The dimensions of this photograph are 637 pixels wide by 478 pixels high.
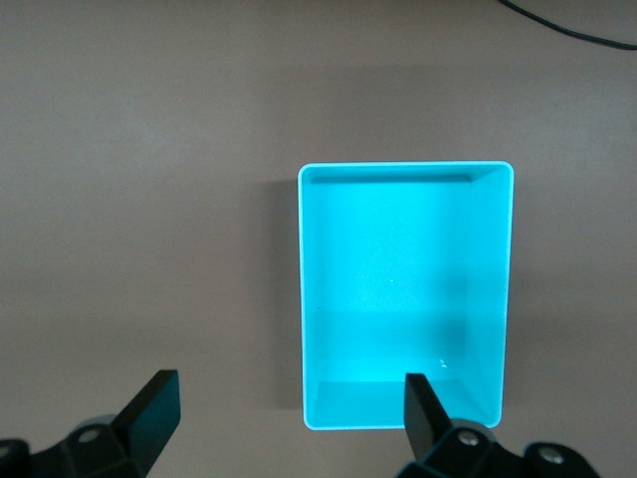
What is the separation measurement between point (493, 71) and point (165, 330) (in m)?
0.58

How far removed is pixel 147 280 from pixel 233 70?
1.031 feet

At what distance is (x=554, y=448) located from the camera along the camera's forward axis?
9.7cm

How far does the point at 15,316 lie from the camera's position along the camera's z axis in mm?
556

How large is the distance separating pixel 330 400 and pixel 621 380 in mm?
430

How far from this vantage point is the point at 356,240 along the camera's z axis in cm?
53.8

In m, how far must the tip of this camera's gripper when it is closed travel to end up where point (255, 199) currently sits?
0.39

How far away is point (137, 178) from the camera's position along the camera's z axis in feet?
1.74

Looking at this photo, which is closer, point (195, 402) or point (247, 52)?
point (247, 52)

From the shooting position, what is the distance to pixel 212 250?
0.54m

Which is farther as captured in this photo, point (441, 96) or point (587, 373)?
point (587, 373)

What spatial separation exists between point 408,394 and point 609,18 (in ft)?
1.98

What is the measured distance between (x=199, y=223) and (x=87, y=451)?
458mm

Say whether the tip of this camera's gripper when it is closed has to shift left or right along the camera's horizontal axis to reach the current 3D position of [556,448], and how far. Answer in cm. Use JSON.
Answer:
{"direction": "right", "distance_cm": 7.1}

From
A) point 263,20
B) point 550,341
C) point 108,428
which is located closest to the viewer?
point 108,428

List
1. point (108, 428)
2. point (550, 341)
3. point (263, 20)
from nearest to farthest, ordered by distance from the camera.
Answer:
point (108, 428) → point (263, 20) → point (550, 341)

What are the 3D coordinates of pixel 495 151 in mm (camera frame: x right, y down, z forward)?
(237, -121, 521)

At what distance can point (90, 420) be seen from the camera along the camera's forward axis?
1.889 feet

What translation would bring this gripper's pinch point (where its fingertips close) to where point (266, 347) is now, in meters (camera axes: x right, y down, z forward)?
(-0.068, 0.095, 0.395)

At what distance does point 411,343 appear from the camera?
0.56m

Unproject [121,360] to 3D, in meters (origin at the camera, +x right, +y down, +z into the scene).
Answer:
(-0.293, 0.178, 0.564)

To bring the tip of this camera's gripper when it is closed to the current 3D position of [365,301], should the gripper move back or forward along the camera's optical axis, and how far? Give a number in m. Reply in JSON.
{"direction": "forward", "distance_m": 0.385}

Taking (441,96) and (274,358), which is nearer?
(441,96)

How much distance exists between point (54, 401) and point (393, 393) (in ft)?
1.65

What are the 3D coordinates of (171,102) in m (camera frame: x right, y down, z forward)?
(-0.201, -0.187, 0.516)

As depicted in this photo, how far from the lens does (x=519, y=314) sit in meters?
0.55

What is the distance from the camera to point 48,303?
1.815ft
